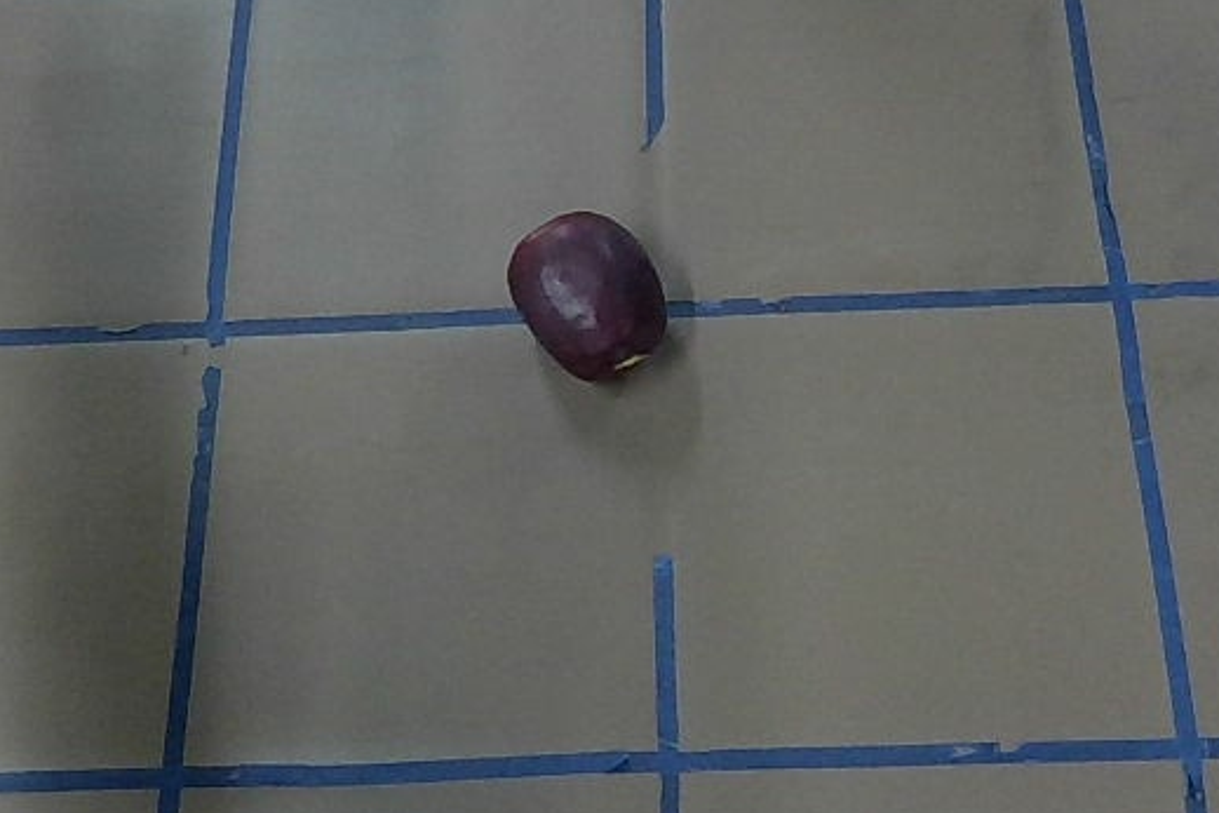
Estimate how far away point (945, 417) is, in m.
0.851
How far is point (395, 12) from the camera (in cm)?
97.6
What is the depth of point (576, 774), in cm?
78.5
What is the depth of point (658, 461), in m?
0.848
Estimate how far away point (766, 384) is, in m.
0.866
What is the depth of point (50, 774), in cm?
79.9
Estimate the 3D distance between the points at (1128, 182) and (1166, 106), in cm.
5.3
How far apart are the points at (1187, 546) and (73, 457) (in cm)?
57.5
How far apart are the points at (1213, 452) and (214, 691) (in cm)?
51.5
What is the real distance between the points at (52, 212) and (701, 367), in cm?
38.3
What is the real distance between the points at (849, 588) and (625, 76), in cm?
32.4
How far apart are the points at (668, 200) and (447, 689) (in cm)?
29.2
